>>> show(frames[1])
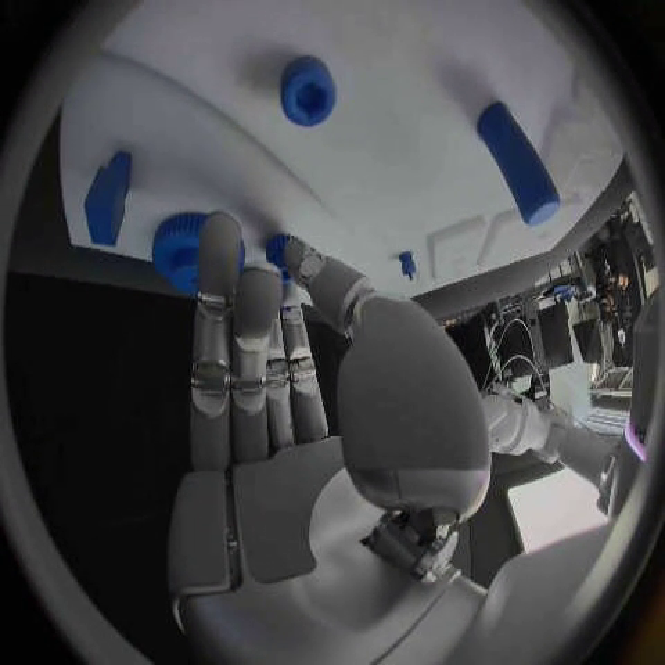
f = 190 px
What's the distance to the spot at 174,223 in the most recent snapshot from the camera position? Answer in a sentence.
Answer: From where the picture was taken, the spot at 174,223 in the most recent snapshot is about 2.9 in away.
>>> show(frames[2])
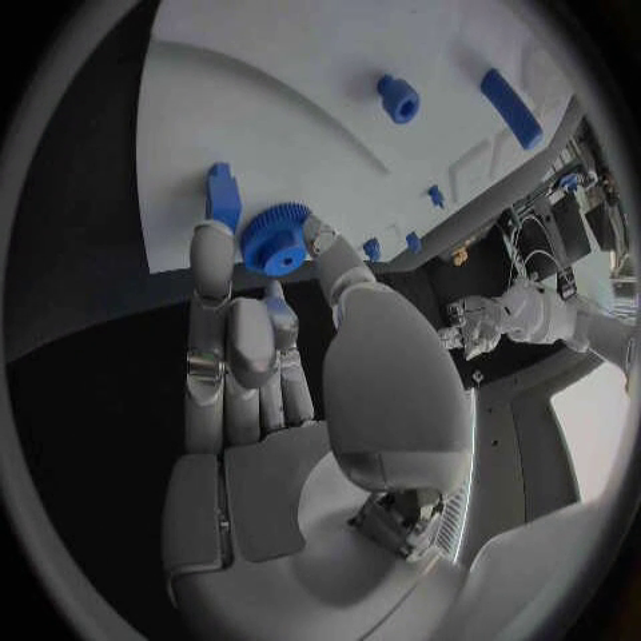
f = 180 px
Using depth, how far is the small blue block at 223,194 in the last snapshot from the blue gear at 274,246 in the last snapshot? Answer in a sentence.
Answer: A string stretched from the small blue block at 223,194 in the last snapshot to the blue gear at 274,246 in the last snapshot would measure 2.2 in.
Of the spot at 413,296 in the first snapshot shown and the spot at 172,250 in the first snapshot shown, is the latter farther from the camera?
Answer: no
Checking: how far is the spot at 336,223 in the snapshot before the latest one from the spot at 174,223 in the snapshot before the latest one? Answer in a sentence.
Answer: The spot at 336,223 in the snapshot before the latest one and the spot at 174,223 in the snapshot before the latest one are 3.8 in apart.
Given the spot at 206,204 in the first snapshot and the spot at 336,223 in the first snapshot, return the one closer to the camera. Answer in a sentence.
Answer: Of the spot at 206,204 in the first snapshot and the spot at 336,223 in the first snapshot, the lower depth value goes to the spot at 206,204 in the first snapshot.
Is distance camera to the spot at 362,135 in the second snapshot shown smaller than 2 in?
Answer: no
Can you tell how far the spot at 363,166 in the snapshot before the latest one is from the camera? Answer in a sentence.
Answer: In camera coordinates, the spot at 363,166 in the snapshot before the latest one has a depth of 2.8 in.
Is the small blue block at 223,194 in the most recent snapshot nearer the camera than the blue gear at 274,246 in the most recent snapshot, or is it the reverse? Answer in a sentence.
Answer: Weighing the small blue block at 223,194 in the most recent snapshot against the blue gear at 274,246 in the most recent snapshot for camera distance, the nearer is the small blue block.
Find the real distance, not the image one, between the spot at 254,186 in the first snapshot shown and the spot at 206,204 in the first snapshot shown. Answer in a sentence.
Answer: The segment joining the spot at 254,186 in the first snapshot shown and the spot at 206,204 in the first snapshot shown has a length of 1.1 in.
